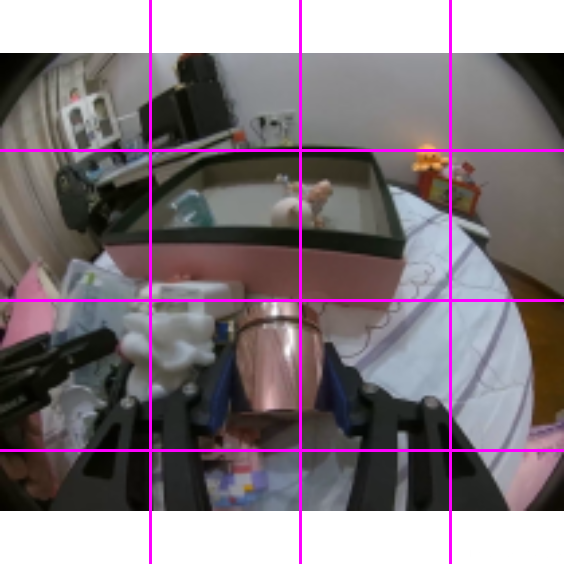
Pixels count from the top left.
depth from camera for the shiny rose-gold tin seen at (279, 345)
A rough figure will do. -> 89 mm.
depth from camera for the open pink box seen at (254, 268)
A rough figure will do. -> 144 mm.
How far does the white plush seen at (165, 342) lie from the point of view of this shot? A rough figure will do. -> 84 mm.
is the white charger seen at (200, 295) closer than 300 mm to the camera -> Yep.
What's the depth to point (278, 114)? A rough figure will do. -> 960 mm.
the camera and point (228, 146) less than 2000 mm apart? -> Yep.
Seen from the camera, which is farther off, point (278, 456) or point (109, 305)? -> Point (109, 305).
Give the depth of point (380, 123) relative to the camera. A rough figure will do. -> 786 mm.
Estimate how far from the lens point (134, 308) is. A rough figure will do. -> 133 mm.
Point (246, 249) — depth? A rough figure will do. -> 133 mm.
